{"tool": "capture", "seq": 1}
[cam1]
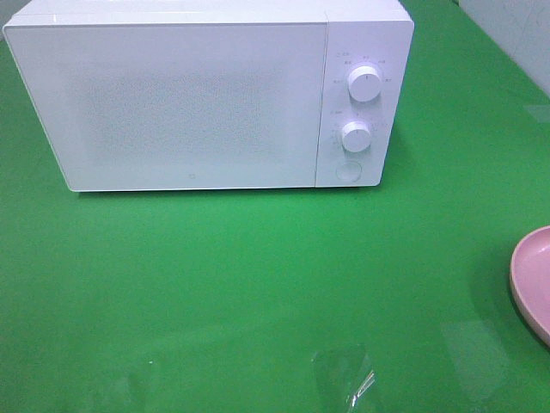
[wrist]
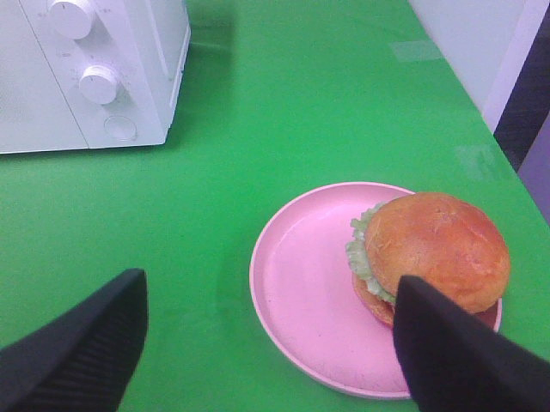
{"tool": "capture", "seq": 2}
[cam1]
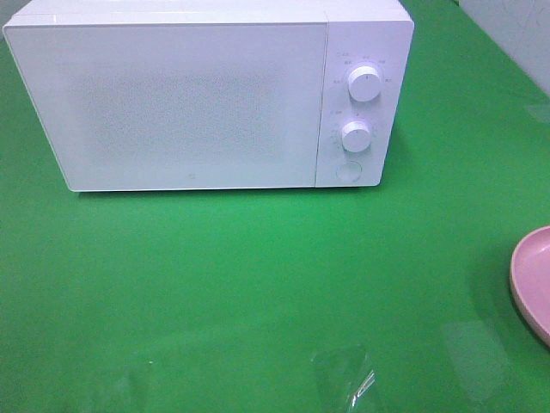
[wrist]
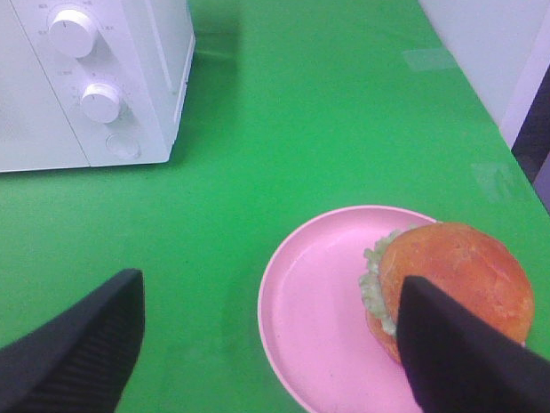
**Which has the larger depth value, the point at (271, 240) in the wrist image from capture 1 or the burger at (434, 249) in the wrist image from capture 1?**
The point at (271, 240) in the wrist image from capture 1

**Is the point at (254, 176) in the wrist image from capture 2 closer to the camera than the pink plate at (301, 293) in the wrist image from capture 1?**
No

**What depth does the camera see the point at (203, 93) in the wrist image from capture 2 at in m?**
0.624m

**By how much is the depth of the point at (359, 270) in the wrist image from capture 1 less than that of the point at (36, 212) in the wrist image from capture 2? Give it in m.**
0.154m

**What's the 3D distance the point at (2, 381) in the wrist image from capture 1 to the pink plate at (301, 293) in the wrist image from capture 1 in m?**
0.329m

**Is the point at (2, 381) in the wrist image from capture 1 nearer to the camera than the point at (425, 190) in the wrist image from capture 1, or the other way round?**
The point at (2, 381) in the wrist image from capture 1

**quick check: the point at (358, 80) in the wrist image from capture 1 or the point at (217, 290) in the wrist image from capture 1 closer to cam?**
The point at (217, 290) in the wrist image from capture 1

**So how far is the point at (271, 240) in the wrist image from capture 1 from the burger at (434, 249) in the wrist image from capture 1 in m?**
0.161m

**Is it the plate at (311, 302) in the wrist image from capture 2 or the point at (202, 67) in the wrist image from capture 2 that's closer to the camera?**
The plate at (311, 302) in the wrist image from capture 2

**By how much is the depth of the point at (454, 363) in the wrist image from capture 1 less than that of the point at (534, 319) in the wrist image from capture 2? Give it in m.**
0.287m

